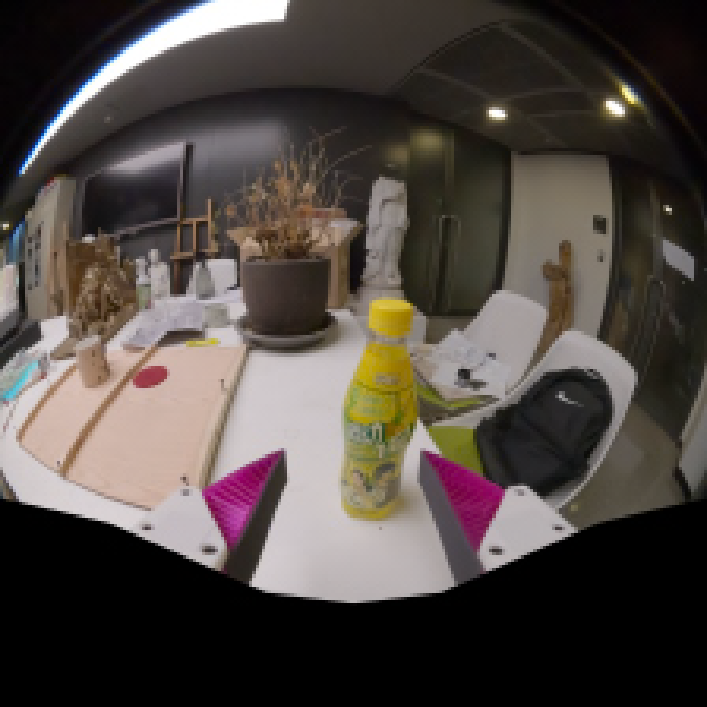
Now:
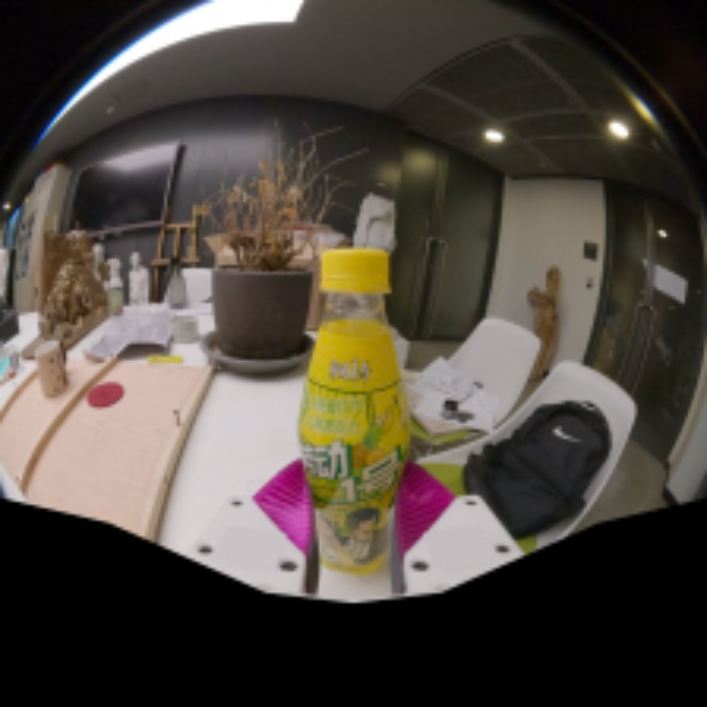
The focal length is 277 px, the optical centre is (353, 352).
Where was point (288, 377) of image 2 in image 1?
[315, 349]
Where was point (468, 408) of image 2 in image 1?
[481, 377]
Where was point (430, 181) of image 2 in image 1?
[439, 159]
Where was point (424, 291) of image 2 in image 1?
[440, 268]
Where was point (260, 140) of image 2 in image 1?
[267, 132]
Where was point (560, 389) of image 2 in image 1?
[564, 357]
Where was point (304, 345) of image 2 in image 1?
[326, 321]
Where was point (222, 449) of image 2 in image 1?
[262, 408]
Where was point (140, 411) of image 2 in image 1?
[186, 386]
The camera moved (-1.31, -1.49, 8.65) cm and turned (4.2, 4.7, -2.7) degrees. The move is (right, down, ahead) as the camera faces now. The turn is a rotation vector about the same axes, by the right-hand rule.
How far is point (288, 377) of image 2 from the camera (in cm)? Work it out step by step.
Match in image 1: (315, 349)
Lens distortion: small
Corrected for the turn = (315, 349) rotated by (-4.2, -4.7, 2.7) degrees = (291, 367)
Shift in y = 367 - 377 = -10 px
Pixels from centre = 367 - 352 = 15 px
Depth = (focal length * move down - pixels from centre * move ahead) / shift = (277 * (-1.49) - 15 * 8.65) / (-10) = (-412.73 - 129.75) / (-10) = -542.48 / (-10) = 54.2 cm
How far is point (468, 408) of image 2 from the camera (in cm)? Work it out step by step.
Match in image 1: (481, 377)
Lens distortion: too large to triangulate
Depth ~ 100.6 cm
